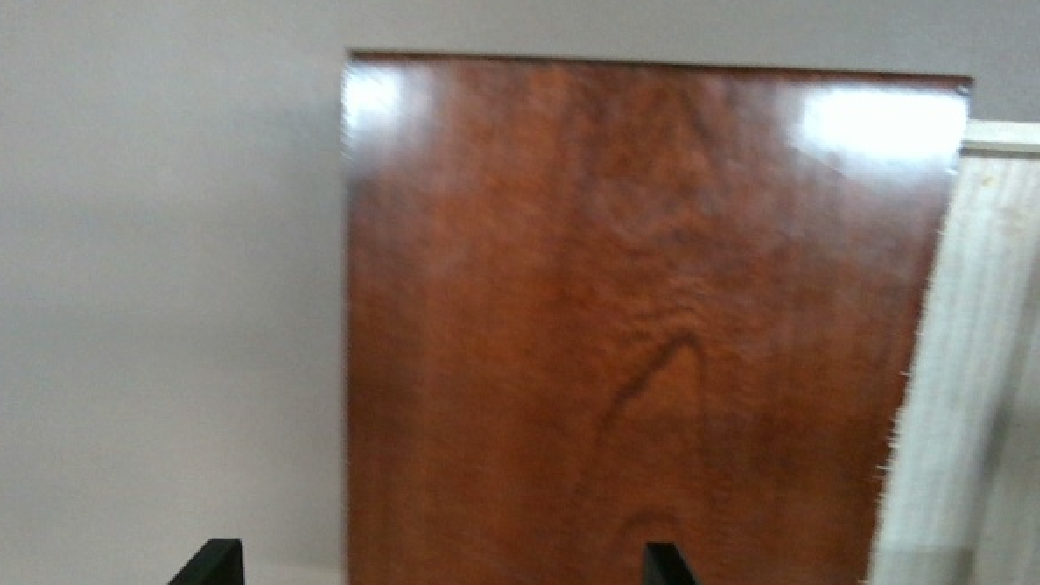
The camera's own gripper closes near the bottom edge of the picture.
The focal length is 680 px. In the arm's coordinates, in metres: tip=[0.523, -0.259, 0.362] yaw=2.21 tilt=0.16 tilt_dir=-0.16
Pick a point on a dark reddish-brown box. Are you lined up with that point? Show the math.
Dark reddish-brown box: at (636, 366)
Going straight down, the gripper lands at: (500, 386)
Error right in the image ≈ 0.061 m
Error up in the image ≈ 0.010 m
Image right, in the arm's axes = (cos(yaw), sin(yaw)) = (cos(2.21), sin(2.21)) = (-0.597, 0.803)
Image up, in the arm's axes = (-sin(yaw), cos(yaw)) = (-0.803, -0.597)
Move = error right × image right + error up × image up = 0.061 × (-0.597, 0.803) + 0.010 × (-0.803, -0.597) = (-0.044, 0.043) m
Target = tip + move = (0.523, -0.259) + (-0.044, 0.043) = (0.479, -0.216) m
Length of the move = √((-0.044)² + 0.043²) = 0.062 m
Lined up (within 0.02 m)? 0.062 ≥ 0.02, so no
